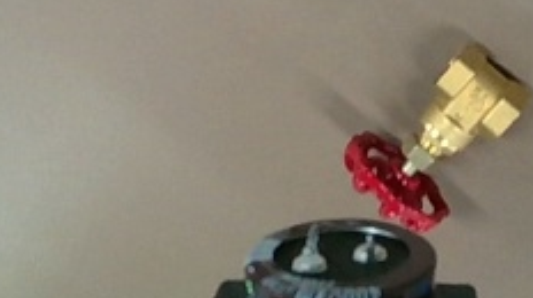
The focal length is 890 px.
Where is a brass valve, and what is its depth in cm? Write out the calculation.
Position in the image: (481, 99)
Edge pixels: (412, 173), (502, 69)
Apparent size = √((502 − 412)² + (173 − 69)²) = 138 px
Actual size ≈ 5.7 cm
Depth = focal length × actual size / apparent size = 890 × 5.7 / 138 = 36.8 cm
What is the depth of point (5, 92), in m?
0.458
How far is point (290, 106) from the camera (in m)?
0.411
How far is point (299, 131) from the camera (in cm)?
41.5
